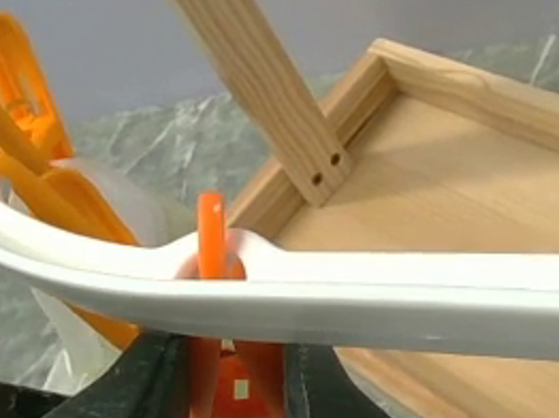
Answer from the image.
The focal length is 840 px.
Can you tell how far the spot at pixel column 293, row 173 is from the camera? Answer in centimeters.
65.3 centimeters

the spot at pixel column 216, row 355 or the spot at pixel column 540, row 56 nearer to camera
The spot at pixel column 216, row 355

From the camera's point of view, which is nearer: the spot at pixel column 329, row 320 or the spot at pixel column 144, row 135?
The spot at pixel column 329, row 320

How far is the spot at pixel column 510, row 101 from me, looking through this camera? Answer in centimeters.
60.3 centimeters

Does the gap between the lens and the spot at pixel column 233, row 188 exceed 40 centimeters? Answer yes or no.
Yes

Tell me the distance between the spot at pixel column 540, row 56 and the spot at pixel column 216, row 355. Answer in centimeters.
61.1 centimeters

